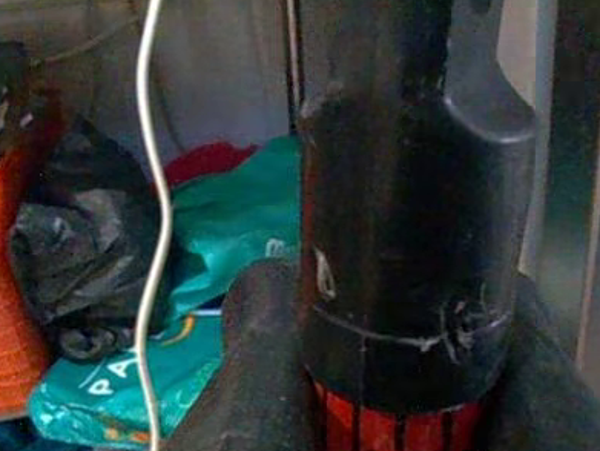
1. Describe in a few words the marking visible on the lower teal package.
White letters, including "PA"
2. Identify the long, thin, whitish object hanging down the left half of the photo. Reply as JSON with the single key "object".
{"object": "cable"}
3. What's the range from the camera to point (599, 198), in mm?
285
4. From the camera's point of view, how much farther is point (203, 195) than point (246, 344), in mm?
629
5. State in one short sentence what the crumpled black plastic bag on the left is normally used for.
It is normally used for holding or carrying things.
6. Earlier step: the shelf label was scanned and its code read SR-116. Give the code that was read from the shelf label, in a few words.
SR-116
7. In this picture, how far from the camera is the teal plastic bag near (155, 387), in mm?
527
